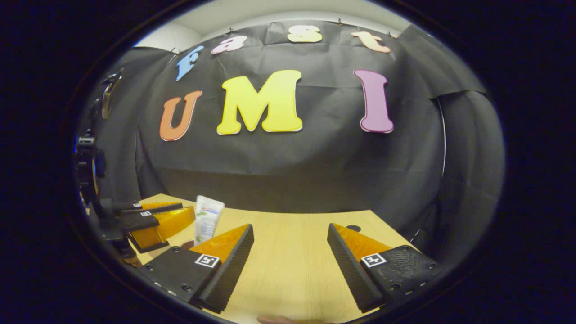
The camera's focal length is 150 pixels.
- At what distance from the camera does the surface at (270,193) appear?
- It's roughly 0.516 metres from the lens.
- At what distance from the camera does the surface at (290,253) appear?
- It's roughly 0.295 metres from the lens.
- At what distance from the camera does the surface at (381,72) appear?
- It's roughly 0.402 metres from the lens.
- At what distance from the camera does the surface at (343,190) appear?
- It's roughly 0.494 metres from the lens.
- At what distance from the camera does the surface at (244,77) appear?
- It's roughly 0.512 metres from the lens.
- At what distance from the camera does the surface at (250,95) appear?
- It's roughly 0.510 metres from the lens.
